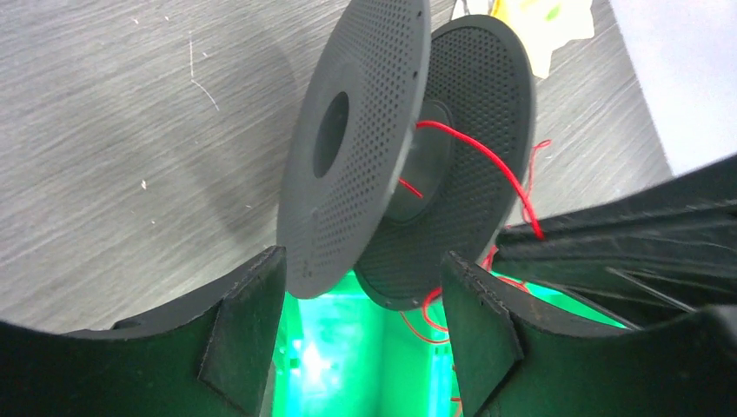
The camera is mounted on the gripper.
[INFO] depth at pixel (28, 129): 10 in
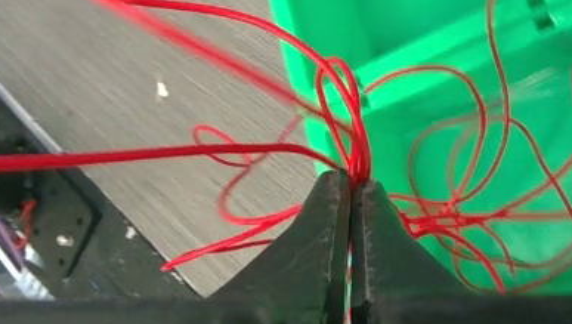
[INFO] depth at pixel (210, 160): 18 in
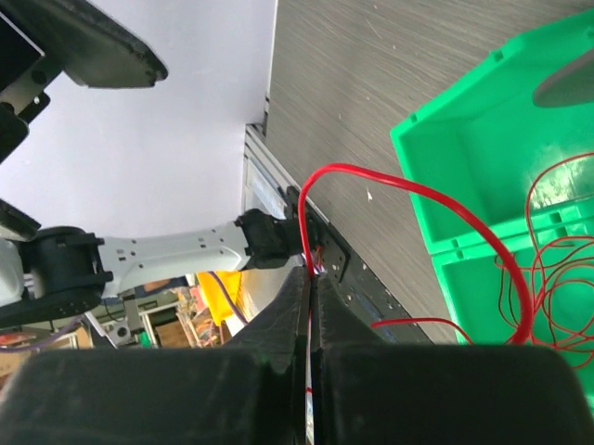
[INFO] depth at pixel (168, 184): 34 in
